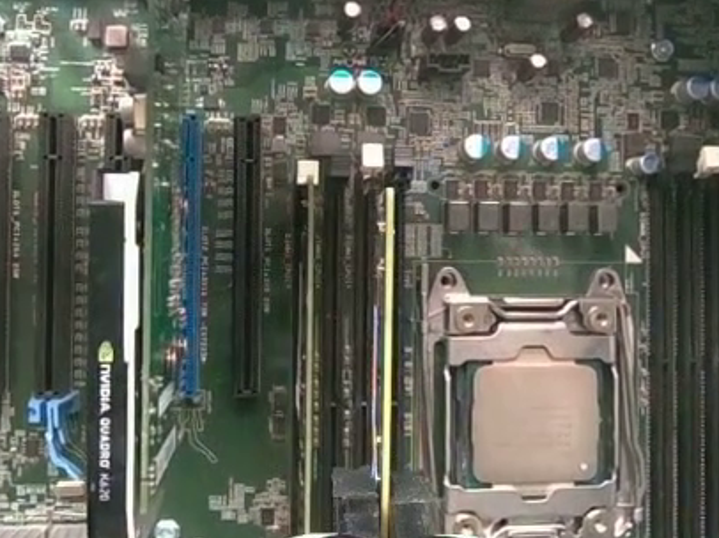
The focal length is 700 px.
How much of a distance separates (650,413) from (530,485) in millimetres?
51

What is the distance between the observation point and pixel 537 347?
0.240 meters

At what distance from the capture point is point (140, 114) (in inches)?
6.27

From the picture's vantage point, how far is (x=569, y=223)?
0.239 m

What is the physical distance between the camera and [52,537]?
217 millimetres

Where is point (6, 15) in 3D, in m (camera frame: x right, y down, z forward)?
(-0.116, -0.083, 0.221)

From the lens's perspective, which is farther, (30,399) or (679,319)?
(679,319)

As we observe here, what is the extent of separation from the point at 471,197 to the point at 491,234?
0.047 ft

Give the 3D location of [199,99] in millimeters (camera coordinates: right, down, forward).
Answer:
(-53, -56, 229)

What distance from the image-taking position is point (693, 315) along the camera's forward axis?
251 mm

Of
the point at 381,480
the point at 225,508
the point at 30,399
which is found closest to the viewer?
the point at 381,480

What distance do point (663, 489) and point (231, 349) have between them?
15.7 cm

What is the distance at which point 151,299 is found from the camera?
0.527 ft

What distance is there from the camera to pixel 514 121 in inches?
9.55

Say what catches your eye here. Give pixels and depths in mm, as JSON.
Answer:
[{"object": "motherboard", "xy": [516, 80], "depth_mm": 243}, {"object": "CPU socket", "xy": [533, 411], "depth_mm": 239}]

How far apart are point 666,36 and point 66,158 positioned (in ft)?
0.692

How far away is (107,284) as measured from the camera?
0.525 ft

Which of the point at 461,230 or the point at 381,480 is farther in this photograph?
the point at 461,230
